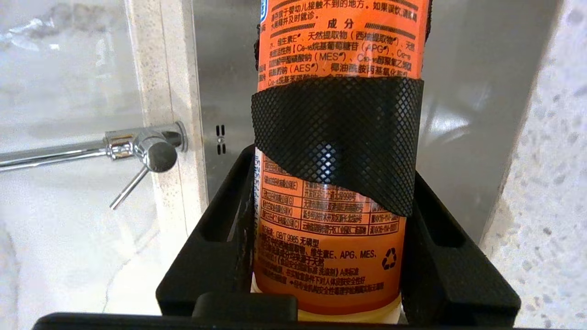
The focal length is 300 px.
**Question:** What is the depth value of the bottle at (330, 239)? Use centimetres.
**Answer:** 8.5

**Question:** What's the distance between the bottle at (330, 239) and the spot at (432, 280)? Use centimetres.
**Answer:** 3.0

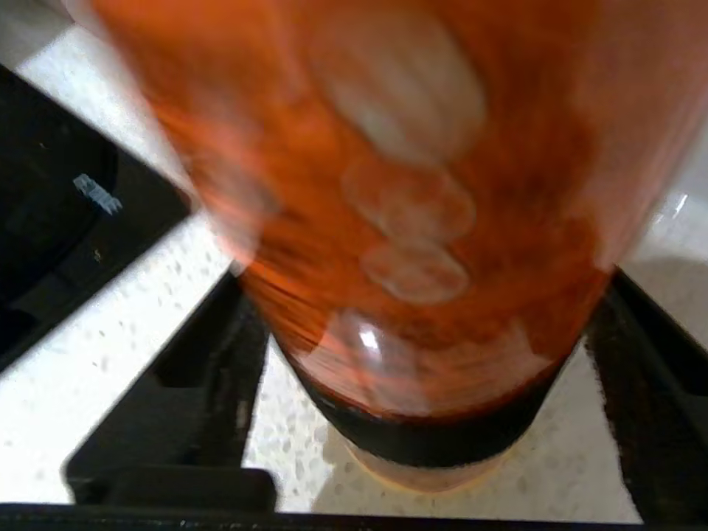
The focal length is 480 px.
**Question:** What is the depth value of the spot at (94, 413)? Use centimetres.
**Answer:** 16.1

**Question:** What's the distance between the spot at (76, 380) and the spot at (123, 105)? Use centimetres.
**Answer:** 16.2

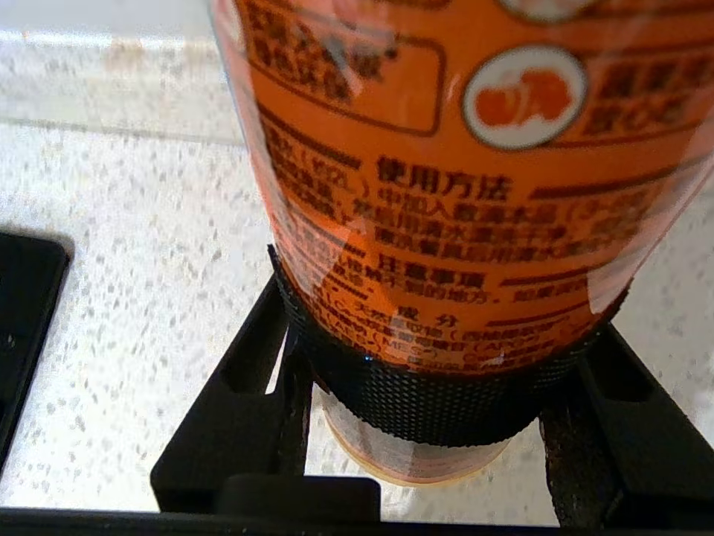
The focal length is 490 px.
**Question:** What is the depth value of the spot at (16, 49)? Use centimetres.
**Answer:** 19.6

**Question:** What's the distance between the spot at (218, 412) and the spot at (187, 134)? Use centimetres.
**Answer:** 16.0

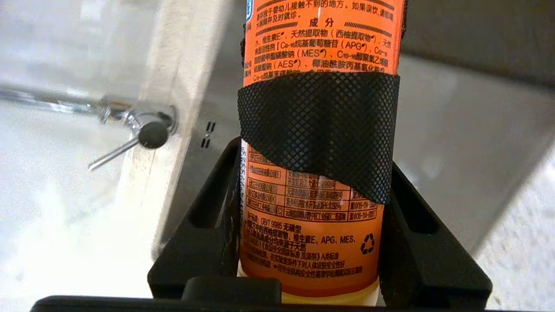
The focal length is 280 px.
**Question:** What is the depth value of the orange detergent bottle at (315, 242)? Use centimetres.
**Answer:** 8.6

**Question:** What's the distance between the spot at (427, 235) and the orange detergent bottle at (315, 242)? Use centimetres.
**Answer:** 3.5

